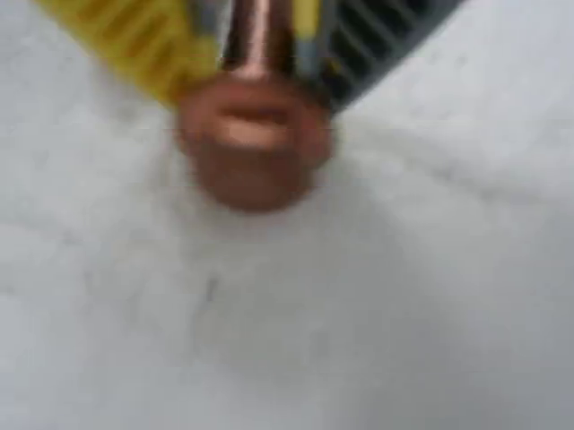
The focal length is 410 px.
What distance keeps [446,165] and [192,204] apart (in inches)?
2.62

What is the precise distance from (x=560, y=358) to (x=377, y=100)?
3.75 inches

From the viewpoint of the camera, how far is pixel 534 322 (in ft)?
0.383

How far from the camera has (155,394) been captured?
0.454 ft

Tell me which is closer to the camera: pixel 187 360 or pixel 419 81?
pixel 419 81

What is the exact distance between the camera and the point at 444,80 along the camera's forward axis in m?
0.095

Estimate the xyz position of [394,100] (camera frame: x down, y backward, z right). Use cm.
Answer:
(-2.6, -9.7, 2.8)

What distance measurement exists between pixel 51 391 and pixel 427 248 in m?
0.133

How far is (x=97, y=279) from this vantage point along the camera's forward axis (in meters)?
0.122

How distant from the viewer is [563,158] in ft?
0.328

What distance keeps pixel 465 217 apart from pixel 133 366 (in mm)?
112

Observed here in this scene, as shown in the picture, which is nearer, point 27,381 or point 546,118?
point 546,118

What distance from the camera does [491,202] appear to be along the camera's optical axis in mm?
105

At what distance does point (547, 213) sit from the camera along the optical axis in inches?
4.13

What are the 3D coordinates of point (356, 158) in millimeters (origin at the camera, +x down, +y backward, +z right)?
(-13, -102, 20)

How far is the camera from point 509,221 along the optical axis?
106mm
